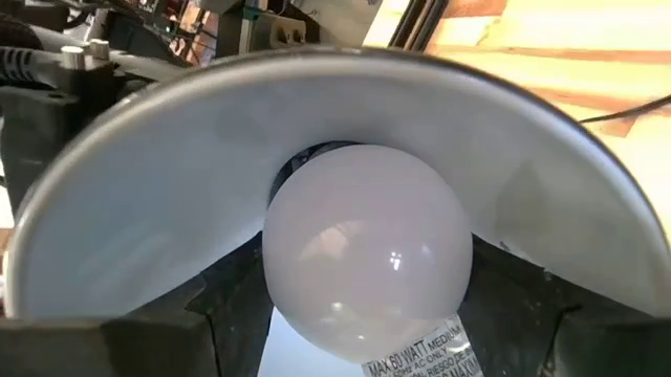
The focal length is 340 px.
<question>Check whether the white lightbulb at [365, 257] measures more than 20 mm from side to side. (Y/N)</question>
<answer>Y</answer>
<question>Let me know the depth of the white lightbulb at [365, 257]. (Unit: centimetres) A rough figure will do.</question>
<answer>Looks like 7 cm.</answer>
